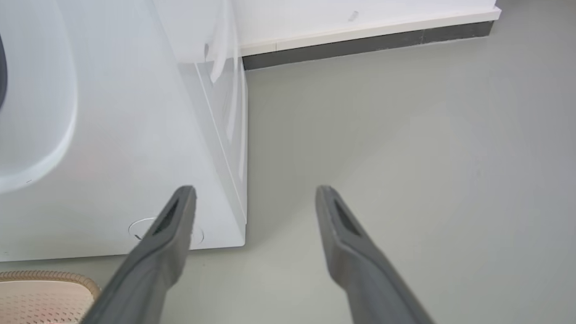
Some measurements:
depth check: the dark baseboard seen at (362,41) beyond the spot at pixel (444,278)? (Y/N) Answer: Y.
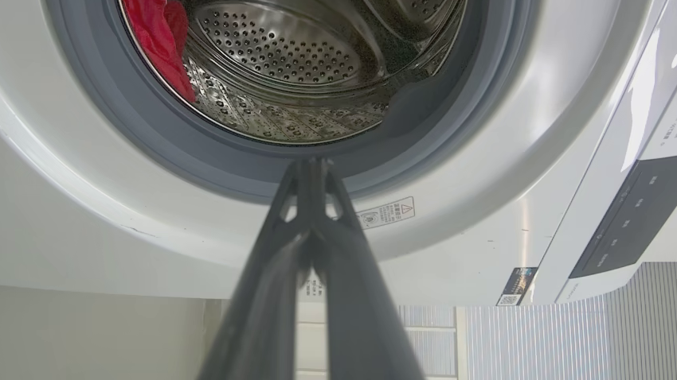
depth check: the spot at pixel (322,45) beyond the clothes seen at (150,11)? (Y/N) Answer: Y.
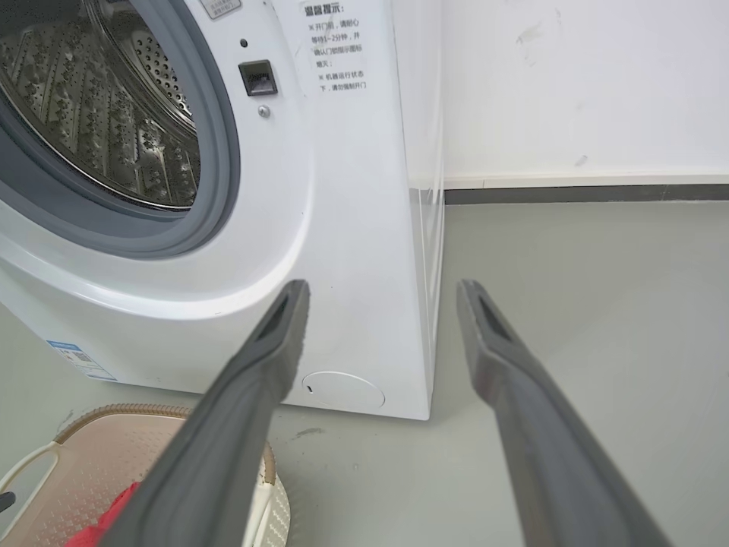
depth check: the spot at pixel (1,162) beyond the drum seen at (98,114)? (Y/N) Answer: N.
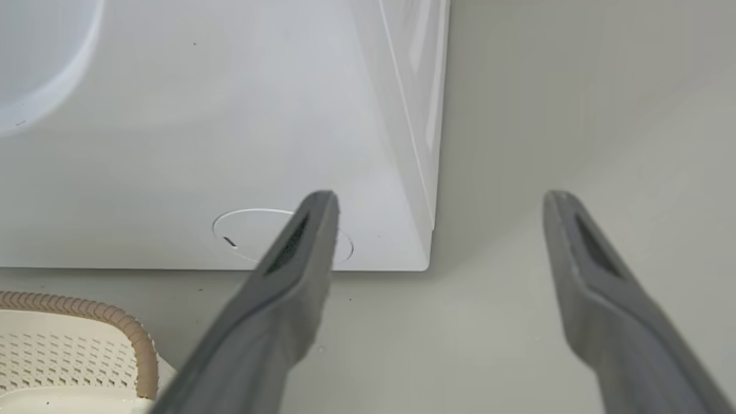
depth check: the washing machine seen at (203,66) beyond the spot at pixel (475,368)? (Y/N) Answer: N.
